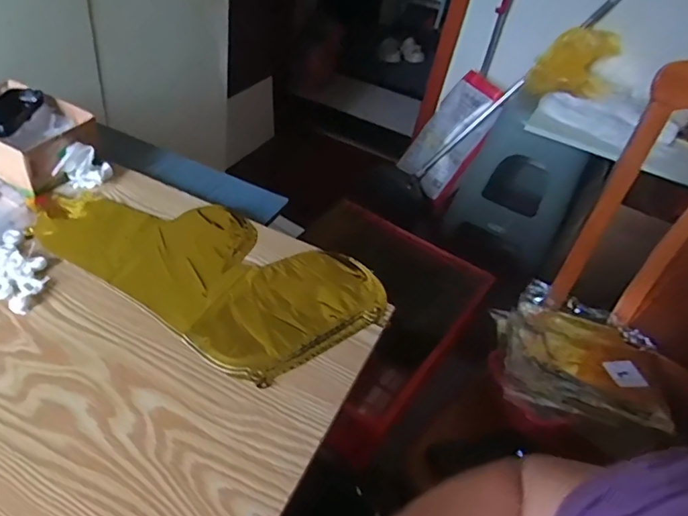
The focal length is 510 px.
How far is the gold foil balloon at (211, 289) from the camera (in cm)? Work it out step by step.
Opposite edges: (35, 199), (360, 330)
True span ≈ 41.7 cm
Span in pixels = √((360 − 35)² + (330 − 199)²) = 350 px
Distance = focal length × true span ÷ span in pixels = 510 × 41.7 ÷ 350 = 60.8 cm
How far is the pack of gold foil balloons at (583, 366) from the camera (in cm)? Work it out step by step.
Opposite edges: (501, 382), (674, 425)
True span ≈ 30.0 cm
Span in pixels = √((674 − 501)² + (425 − 382)²) = 178 px
Distance = focal length × true span ÷ span in pixels = 510 × 30.0 ÷ 178 = 86.0 cm
